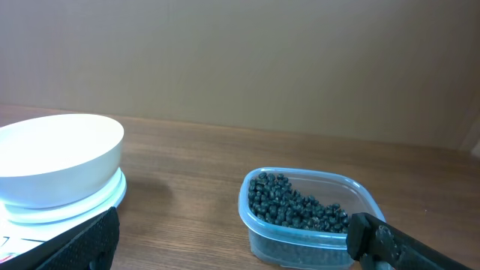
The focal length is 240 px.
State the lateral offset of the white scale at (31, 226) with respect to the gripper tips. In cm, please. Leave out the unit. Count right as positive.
-24.1
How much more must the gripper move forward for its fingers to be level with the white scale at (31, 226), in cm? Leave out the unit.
13.7
